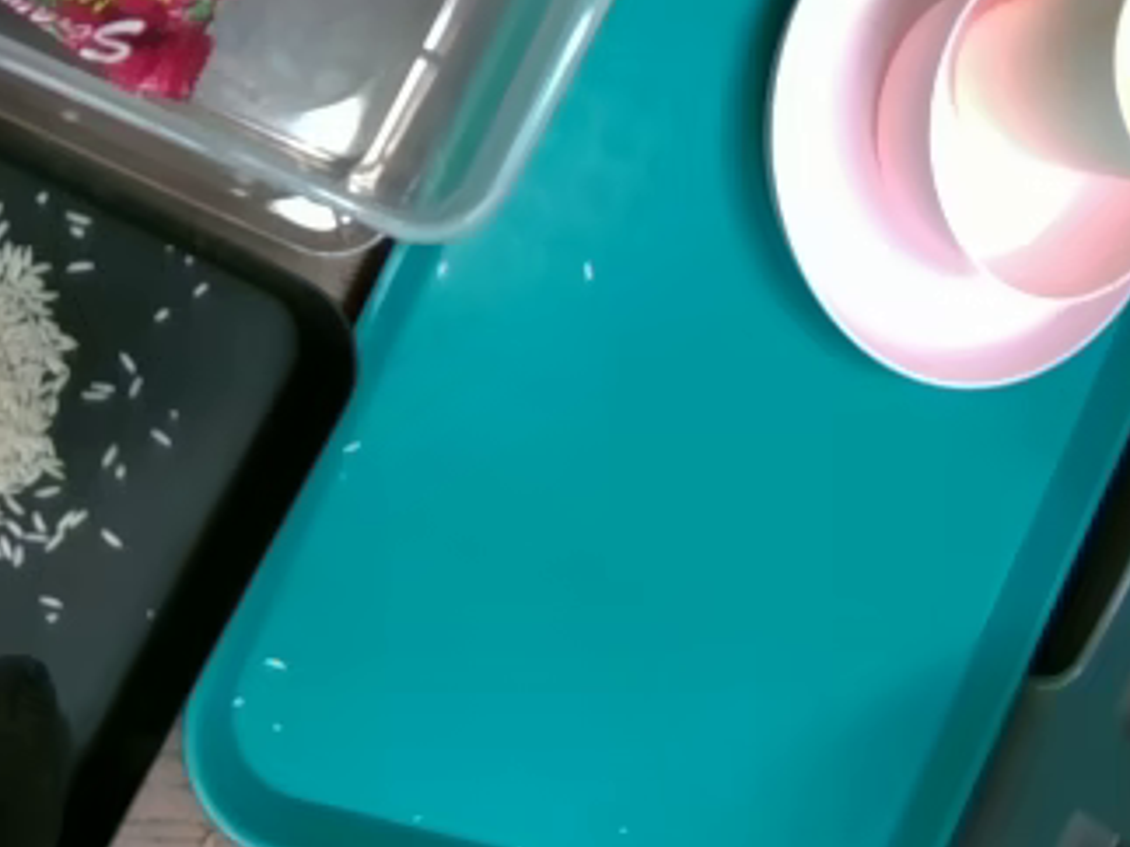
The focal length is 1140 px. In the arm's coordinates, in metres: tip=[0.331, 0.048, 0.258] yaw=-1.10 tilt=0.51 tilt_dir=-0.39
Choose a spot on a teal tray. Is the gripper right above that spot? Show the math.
Teal tray: pixel (620, 663)
Going straight down, the gripper lands at: (260, 320)
Offset right in the image ≈ 0.119 m
Offset up in the image ≈ -0.127 m
Image right, in the arm's axes = (cos(yaw), sin(yaw)) = (cos(-1.10), sin(-1.10)) = (0.454, -0.891)
Image up, in the arm's axes = (-sin(yaw), cos(yaw)) = (0.891, 0.454)
Move = offset right × image right + offset up × image up = 0.119 × (0.454, -0.891) + (-0.127) × (0.891, 0.454) = (-0.059, -0.164) m
Target = tip + move = (0.331, 0.048) + (-0.059, -0.164) = (0.272, -0.116) m
Distance to move = √((-0.059)² + (-0.164)²) = 0.174 m
Lined up (within 0.02 m)? 0.174 ≥ 0.02, so no
